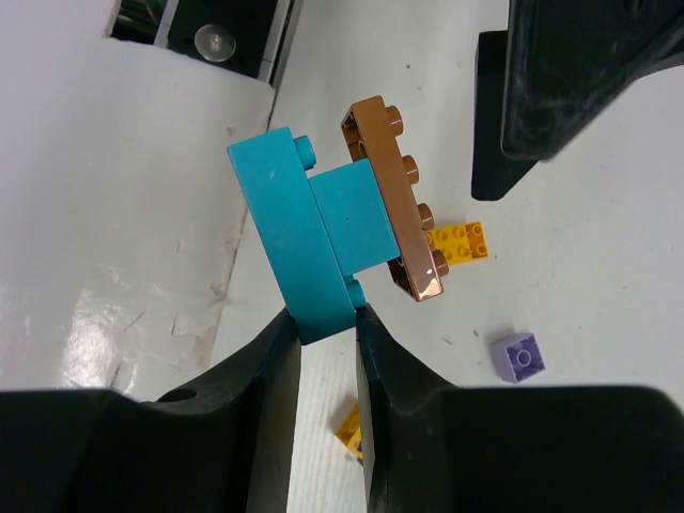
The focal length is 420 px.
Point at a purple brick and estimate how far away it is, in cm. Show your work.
Position in the image: (516, 357)
Opposite edges: (495, 366), (538, 349)
Apparent size = √((538 - 495)² + (366 - 349)²) = 46 px
Real size ≈ 3.7 cm
Distance = focal length × real size / apparent size = 420 × 3.7 / 46 = 33.8 cm
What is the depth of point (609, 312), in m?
0.399
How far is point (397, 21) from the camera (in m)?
0.378
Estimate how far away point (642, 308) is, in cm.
41.1
